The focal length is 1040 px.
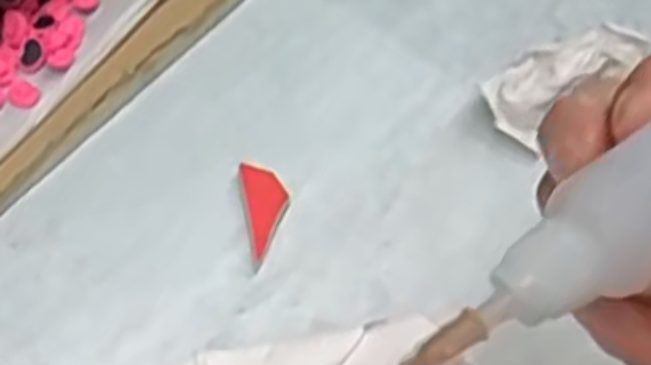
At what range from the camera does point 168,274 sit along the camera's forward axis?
338 millimetres

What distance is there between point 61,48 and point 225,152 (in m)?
0.069

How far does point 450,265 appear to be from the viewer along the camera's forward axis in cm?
34.9

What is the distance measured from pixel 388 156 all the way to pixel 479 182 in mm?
33

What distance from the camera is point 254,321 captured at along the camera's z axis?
1.087 feet

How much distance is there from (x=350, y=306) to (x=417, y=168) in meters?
0.061

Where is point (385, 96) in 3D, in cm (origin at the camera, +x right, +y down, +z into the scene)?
(2.2, -3.2, 38.9)

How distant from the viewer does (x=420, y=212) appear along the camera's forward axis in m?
0.363

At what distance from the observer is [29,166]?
0.347 metres

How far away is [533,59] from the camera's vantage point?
389 millimetres

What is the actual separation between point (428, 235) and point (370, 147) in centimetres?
4.1

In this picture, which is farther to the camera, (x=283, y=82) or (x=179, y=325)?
(x=283, y=82)

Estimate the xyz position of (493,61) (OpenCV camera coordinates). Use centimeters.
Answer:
(6.5, -4.7, 40.8)

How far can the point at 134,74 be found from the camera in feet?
1.217

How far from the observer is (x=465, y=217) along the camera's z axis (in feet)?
1.182

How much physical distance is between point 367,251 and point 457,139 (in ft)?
0.183

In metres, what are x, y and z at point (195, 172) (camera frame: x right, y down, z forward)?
(-0.046, -0.003, 0.362)

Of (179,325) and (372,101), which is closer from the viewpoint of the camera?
(179,325)

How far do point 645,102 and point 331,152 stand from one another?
188mm

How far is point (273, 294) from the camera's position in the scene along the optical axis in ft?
1.109
